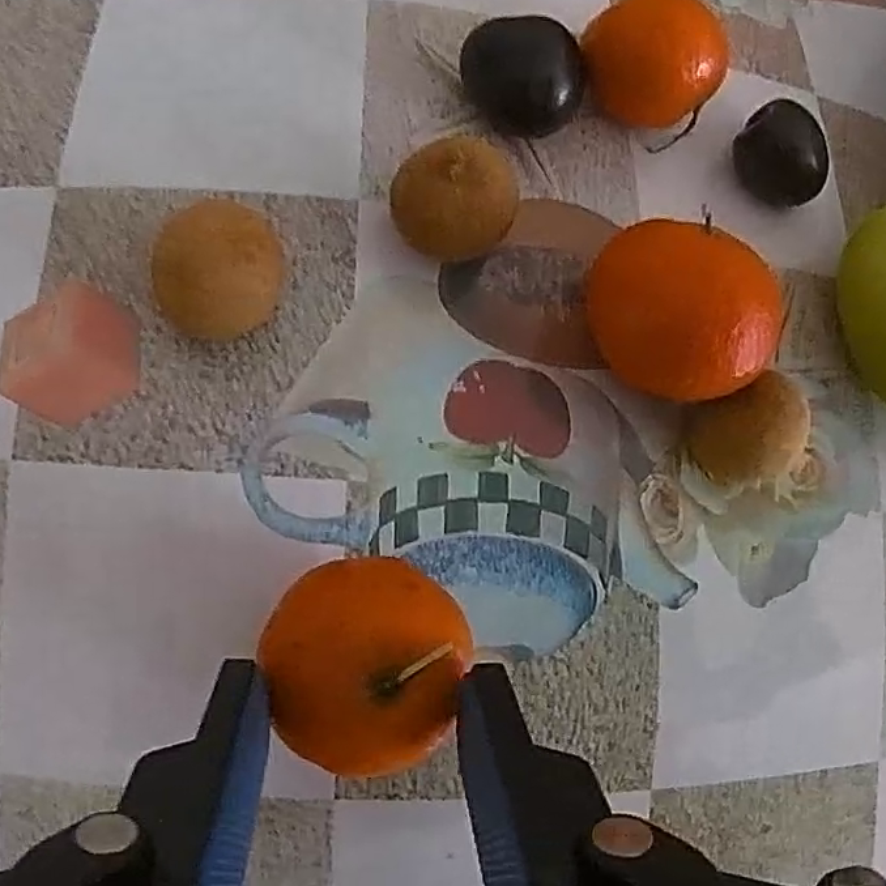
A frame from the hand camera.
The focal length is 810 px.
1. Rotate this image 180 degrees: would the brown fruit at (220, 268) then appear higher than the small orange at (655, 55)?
yes
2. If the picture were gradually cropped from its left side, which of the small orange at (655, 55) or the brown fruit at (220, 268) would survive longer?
the small orange
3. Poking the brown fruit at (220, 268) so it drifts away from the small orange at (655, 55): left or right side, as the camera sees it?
right
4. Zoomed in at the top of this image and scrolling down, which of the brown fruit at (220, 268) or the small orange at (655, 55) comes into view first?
the small orange
